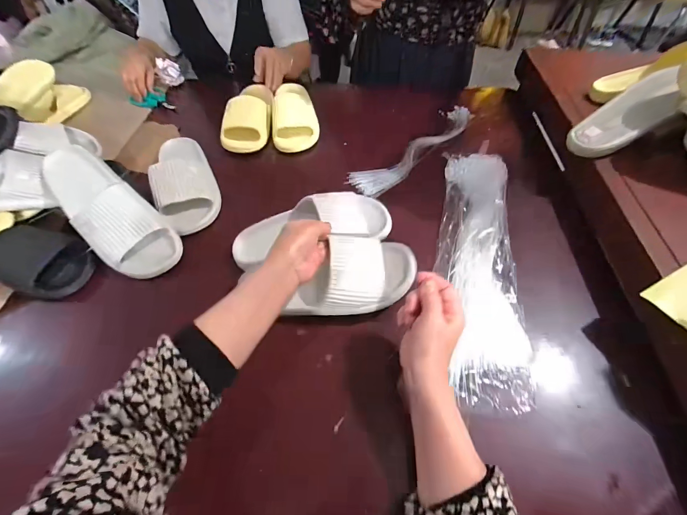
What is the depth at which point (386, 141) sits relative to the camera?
754 mm

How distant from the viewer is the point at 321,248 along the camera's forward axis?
44.9 cm

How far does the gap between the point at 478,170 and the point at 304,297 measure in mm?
423

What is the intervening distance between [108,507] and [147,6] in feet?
3.825

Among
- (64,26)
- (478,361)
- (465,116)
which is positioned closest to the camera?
(478,361)

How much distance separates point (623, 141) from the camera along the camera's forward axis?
0.552 metres

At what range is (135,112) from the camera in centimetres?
122.6

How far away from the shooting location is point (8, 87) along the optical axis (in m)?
0.695

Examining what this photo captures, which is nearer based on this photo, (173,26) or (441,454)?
(441,454)

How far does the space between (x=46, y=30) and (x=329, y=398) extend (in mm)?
1749

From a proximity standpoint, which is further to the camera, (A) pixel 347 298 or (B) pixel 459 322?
(A) pixel 347 298

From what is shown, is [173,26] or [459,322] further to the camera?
[173,26]

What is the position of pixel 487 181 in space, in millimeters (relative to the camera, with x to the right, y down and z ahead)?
(275, -145, 594)

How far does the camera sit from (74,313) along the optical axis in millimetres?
659

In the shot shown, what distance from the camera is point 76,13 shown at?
133.3 centimetres

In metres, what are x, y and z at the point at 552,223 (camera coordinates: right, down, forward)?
(0.383, -0.062, 0.572)

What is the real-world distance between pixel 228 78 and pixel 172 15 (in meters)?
0.201

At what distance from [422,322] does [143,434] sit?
286 mm

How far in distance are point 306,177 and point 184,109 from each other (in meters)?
0.444

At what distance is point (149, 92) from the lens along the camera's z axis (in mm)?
851

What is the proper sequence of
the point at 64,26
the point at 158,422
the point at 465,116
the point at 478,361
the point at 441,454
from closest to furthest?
1. the point at 158,422
2. the point at 441,454
3. the point at 478,361
4. the point at 465,116
5. the point at 64,26

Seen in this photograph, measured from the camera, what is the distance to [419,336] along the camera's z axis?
1.155 ft

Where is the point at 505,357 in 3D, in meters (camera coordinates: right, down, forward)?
(0.218, 0.135, 0.421)
